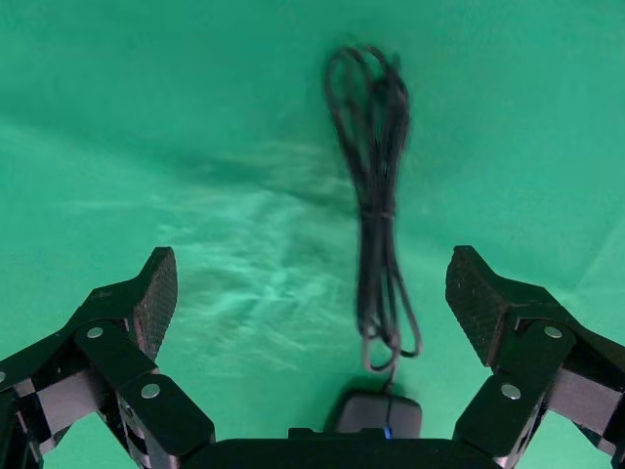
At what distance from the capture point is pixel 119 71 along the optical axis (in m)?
0.176

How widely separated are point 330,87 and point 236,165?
0.182 feet

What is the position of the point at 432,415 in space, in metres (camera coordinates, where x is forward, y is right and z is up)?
(0.262, 0.072, -0.110)

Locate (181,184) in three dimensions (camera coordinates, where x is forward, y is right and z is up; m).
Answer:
(0.193, -0.061, 0.023)

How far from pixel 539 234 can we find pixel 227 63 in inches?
7.42

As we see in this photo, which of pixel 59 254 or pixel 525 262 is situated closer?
pixel 59 254

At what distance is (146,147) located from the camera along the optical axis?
18.6cm

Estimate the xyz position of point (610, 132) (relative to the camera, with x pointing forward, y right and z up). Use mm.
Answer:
(235, 158, 54)

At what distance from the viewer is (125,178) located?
0.188 meters

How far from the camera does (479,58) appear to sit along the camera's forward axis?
20.7 centimetres

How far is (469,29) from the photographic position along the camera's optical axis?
203 millimetres

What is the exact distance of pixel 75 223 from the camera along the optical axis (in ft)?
0.618

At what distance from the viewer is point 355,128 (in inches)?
7.97

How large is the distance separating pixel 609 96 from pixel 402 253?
0.439 feet

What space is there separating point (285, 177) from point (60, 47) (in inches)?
4.30

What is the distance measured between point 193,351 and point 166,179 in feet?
0.292

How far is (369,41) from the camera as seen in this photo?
19.4cm

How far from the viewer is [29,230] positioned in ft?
0.606

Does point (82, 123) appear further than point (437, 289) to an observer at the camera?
No

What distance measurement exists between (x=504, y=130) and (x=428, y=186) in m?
0.047

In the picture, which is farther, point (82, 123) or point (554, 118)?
point (554, 118)
